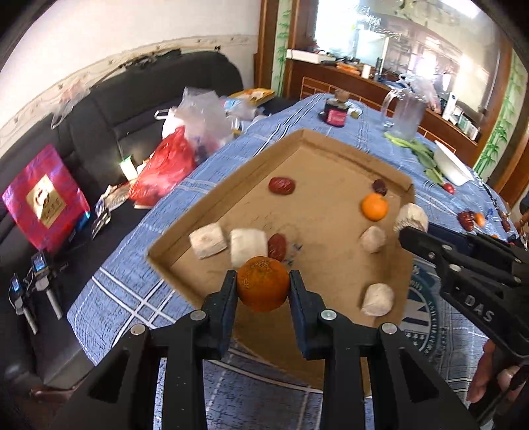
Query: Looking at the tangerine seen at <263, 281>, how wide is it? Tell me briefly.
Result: The tangerine seen at <263, 281>: about 2.9 centimeters.
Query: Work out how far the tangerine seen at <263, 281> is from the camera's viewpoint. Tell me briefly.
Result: The tangerine seen at <263, 281> sits about 10.2 centimeters away.
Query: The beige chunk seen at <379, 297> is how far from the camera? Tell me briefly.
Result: 14.6 centimeters from the camera.
